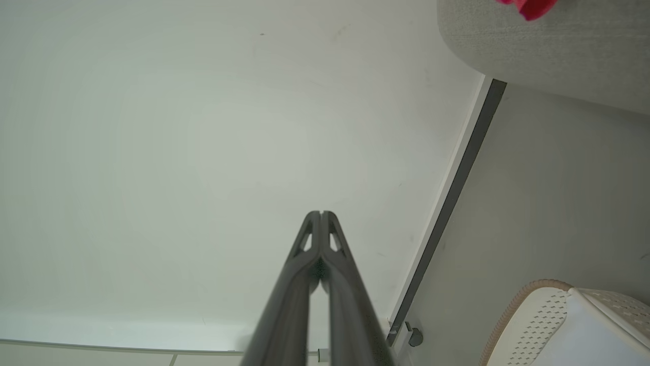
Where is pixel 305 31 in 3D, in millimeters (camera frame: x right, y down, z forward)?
(-36, -366, 519)

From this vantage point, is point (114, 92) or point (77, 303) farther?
point (77, 303)

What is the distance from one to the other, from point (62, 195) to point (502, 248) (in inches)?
47.11

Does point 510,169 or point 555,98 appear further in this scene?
point 510,169

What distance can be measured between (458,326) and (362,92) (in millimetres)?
723

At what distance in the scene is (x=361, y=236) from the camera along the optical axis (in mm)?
823

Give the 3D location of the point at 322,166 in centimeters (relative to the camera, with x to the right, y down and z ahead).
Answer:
(-0.1, -10.1, 68.6)

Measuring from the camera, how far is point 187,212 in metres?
0.74

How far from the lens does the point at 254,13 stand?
0.50m

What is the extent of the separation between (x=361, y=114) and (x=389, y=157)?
14.4 centimetres

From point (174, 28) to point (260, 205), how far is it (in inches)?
18.01

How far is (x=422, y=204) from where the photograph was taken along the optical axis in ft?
2.52

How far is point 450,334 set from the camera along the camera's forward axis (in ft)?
2.50

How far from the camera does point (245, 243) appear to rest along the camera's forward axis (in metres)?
0.81

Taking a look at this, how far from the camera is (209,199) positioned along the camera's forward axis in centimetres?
72.0

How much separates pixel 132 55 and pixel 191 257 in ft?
1.94

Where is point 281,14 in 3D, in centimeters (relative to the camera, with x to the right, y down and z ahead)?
(-8.4, -39.0, 50.0)

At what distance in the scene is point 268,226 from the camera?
783 mm

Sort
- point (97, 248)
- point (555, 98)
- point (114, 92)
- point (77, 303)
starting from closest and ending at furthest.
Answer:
1. point (555, 98)
2. point (114, 92)
3. point (97, 248)
4. point (77, 303)

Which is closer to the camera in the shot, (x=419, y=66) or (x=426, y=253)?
(x=419, y=66)

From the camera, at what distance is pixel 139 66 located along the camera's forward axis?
0.53m

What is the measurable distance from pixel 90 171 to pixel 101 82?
9.82 inches

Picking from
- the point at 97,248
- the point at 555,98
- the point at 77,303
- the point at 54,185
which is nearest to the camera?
the point at 555,98
